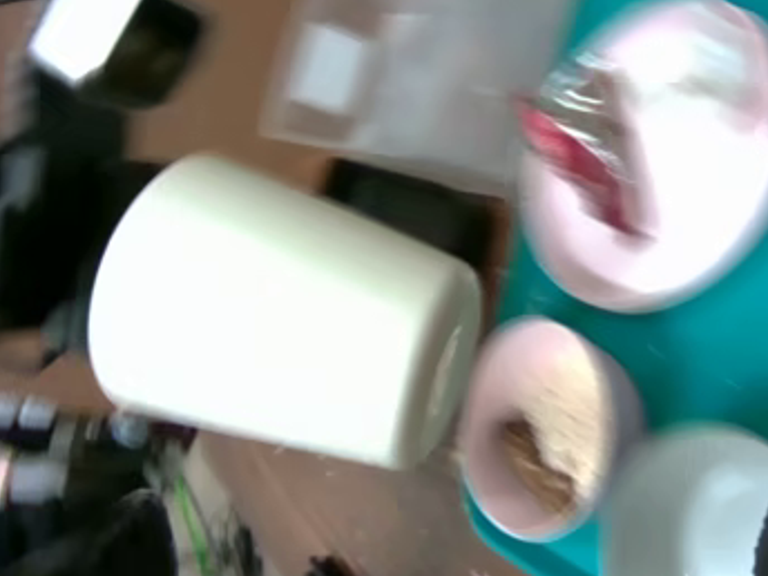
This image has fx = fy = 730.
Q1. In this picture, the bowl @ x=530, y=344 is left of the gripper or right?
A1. right

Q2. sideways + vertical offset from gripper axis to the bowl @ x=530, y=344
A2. 1.5 inches right and 5.9 inches down

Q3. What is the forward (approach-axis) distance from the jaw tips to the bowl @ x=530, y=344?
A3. 11.9 inches

